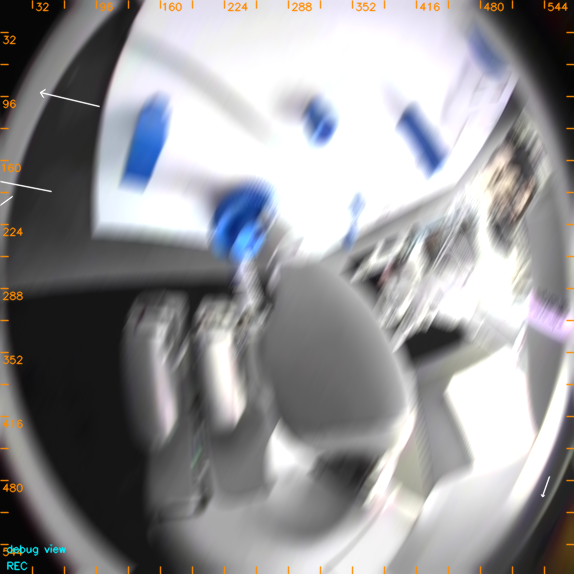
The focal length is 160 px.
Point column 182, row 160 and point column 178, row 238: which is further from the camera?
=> point column 178, row 238
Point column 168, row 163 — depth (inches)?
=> 2.6 inches
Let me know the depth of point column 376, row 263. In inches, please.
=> 56.6 inches
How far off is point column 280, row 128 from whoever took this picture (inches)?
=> 2.6 inches
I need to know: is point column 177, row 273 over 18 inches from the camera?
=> nope
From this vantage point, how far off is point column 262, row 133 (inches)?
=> 3.0 inches
